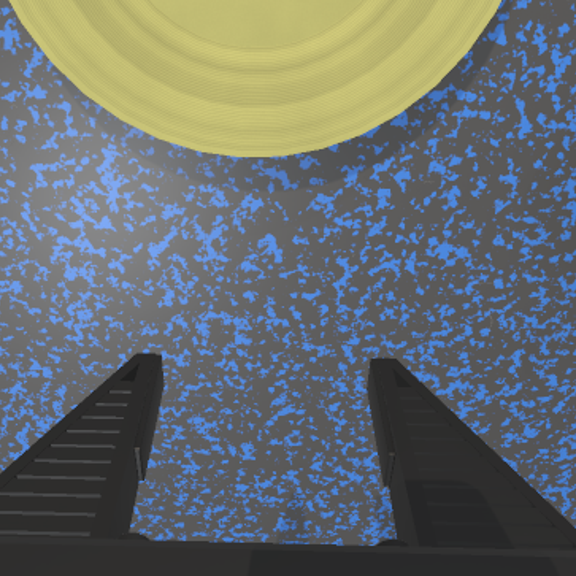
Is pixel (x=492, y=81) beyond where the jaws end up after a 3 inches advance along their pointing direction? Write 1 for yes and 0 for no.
1
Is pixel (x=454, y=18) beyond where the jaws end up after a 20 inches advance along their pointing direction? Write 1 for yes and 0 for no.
0
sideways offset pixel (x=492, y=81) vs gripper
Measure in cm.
right: 10.3 centimeters
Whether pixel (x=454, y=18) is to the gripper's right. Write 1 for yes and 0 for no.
1
